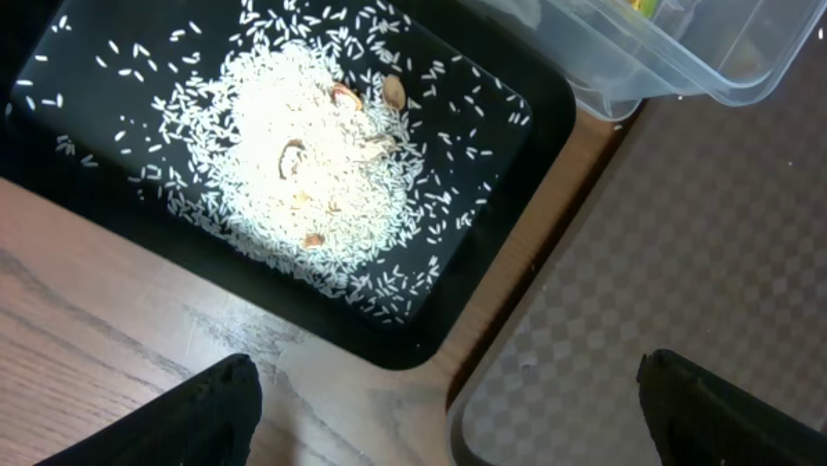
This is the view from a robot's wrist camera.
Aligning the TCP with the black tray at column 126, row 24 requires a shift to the left.
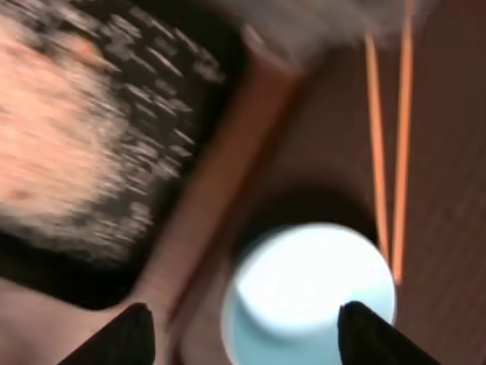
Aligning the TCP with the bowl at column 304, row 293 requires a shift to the right.
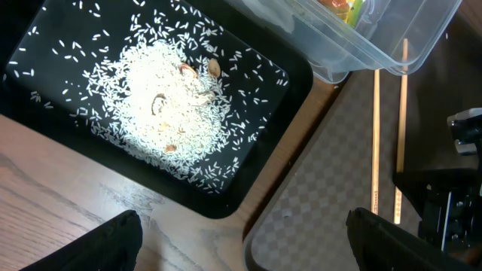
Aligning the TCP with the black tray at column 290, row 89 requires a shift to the right.
